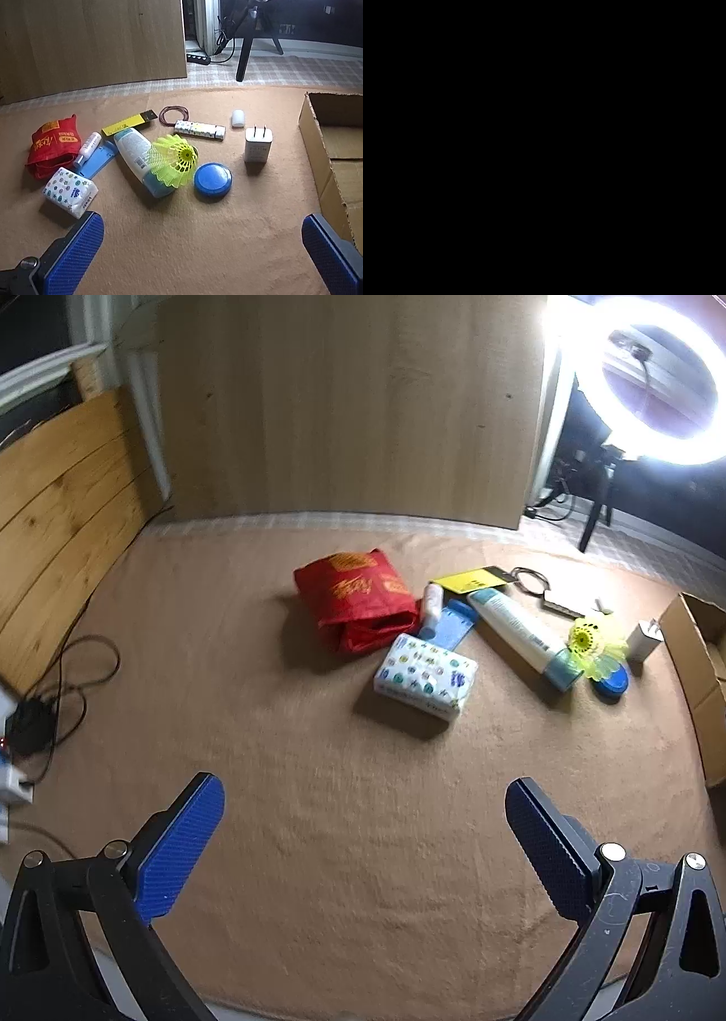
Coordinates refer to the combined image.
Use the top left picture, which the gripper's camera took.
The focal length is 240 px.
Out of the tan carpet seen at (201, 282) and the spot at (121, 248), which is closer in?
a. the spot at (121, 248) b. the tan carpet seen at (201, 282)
b
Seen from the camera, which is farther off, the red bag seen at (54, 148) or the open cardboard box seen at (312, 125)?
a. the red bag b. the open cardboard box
a
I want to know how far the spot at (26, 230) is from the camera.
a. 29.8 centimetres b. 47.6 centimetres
a
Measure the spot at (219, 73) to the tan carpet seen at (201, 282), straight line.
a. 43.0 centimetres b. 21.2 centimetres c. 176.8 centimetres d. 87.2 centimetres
a
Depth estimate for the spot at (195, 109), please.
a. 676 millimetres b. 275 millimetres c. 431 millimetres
c
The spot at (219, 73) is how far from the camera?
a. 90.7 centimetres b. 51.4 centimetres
b
